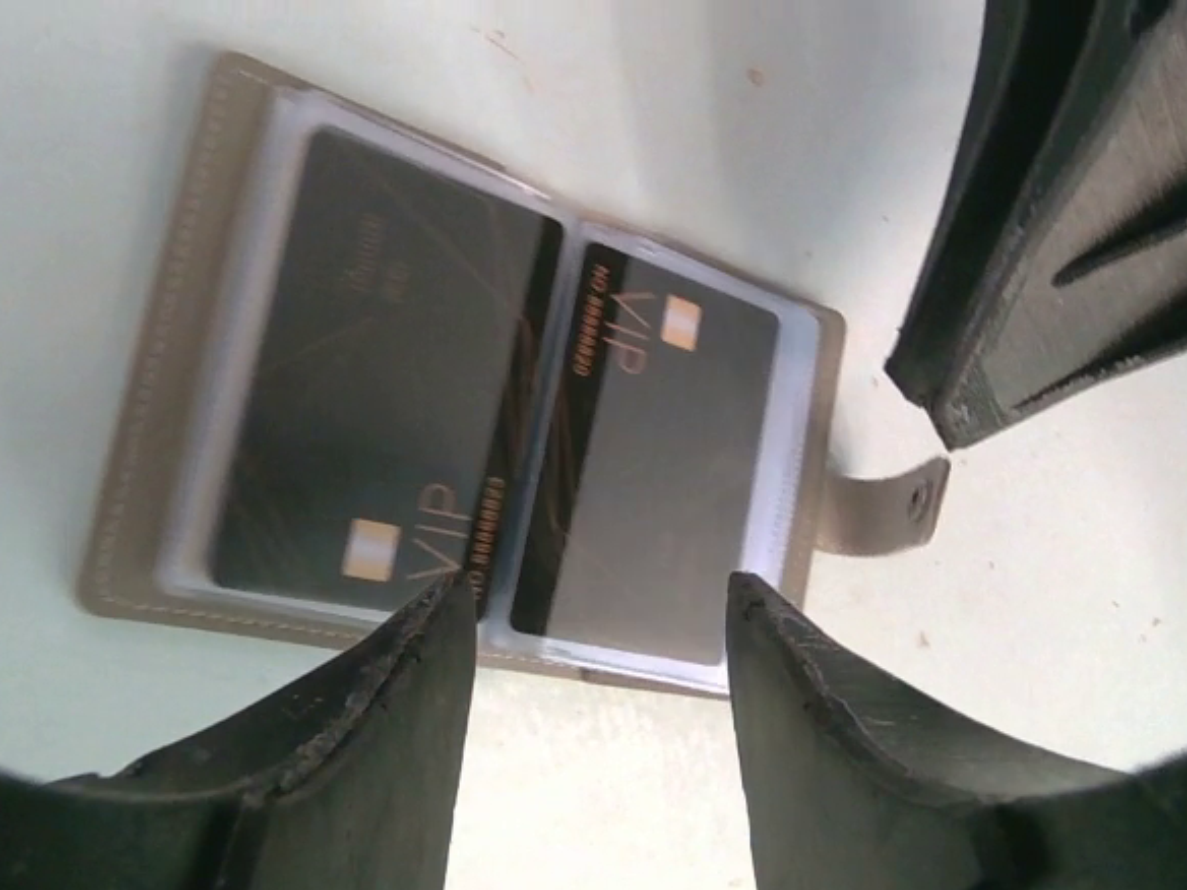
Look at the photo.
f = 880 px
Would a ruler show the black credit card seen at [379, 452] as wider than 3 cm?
Yes.
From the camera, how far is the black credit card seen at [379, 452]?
6.6 in.
